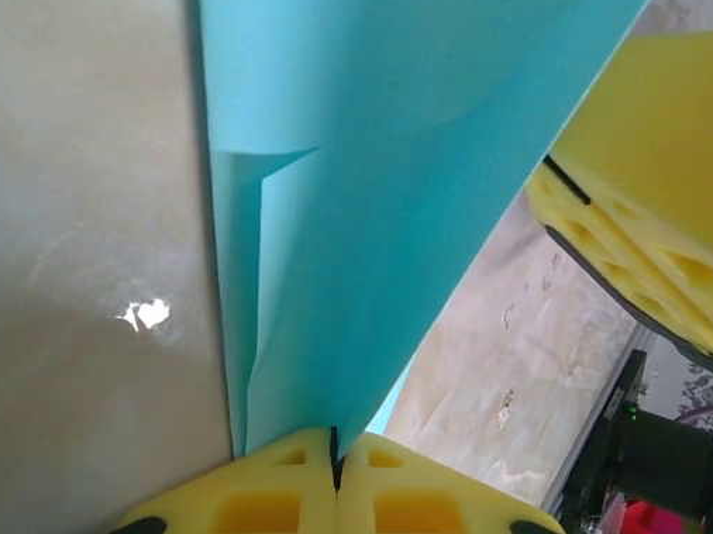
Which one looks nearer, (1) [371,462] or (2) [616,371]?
(1) [371,462]

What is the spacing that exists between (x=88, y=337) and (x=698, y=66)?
7.5cm

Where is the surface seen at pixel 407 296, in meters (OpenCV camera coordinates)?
(0.007, 0.004, 0.076)

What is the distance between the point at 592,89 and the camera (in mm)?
71

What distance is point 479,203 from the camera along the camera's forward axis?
0.230 ft

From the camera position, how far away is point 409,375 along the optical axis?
0.125m

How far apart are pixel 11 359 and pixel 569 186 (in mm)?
74

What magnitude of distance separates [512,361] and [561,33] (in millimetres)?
141

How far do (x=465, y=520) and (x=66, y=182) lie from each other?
0.058 metres

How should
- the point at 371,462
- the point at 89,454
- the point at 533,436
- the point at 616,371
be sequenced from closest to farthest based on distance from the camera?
the point at 89,454 < the point at 371,462 < the point at 533,436 < the point at 616,371

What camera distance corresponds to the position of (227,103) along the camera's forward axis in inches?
2.43

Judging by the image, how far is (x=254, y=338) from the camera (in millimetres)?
75

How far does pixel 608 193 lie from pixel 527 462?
195 millimetres

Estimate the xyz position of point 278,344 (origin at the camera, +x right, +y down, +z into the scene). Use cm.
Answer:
(-1.1, 1.1, 7.8)

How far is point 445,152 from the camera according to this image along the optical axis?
7.0 centimetres

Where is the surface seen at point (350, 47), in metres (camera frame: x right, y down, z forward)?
(-0.001, -0.026, 0.065)

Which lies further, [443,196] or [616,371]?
[616,371]

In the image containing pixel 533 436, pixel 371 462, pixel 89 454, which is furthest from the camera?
pixel 533 436

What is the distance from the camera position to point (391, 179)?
0.236 ft

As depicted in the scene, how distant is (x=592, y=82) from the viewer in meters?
0.065

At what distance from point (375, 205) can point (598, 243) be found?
0.044 metres

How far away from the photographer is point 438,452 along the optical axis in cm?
15.0

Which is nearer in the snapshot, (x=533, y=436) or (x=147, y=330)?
(x=147, y=330)
